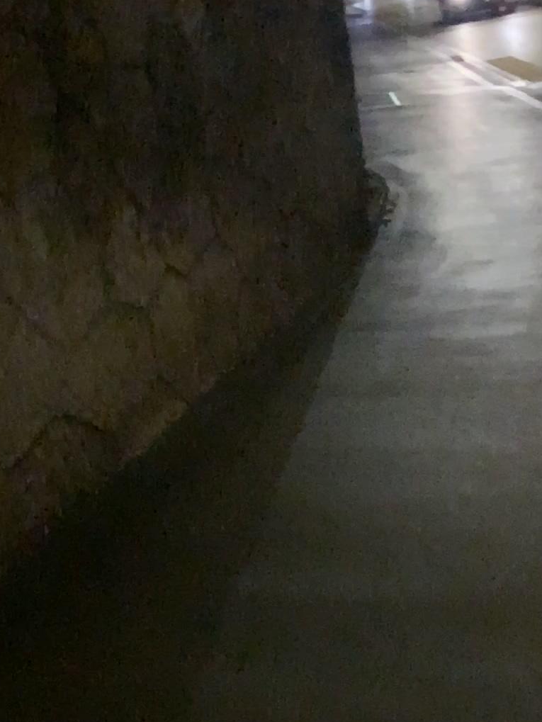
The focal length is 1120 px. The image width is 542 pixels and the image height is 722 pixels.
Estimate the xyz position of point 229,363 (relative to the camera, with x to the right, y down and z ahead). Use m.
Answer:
(-0.17, 0.01, 4.69)

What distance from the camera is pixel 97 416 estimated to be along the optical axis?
3722 millimetres

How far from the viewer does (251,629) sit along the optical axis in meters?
2.74

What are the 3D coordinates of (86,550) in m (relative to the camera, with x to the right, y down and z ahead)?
(-0.54, 0.55, 3.29)

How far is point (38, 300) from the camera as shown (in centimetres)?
341

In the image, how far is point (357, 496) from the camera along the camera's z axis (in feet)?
11.1

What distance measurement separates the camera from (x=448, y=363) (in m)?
4.38

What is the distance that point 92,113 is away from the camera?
376 centimetres

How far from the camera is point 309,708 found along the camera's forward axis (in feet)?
7.83

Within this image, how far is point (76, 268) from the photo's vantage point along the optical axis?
3627 millimetres

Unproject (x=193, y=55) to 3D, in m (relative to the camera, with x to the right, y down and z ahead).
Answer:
(-0.30, -1.18, 4.51)

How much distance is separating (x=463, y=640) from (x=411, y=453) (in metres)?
1.12

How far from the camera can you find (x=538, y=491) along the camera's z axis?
10.7 ft
